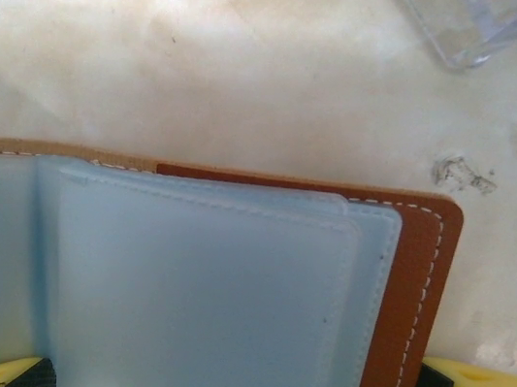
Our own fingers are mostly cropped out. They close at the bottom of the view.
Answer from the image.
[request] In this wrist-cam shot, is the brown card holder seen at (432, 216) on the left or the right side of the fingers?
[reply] right
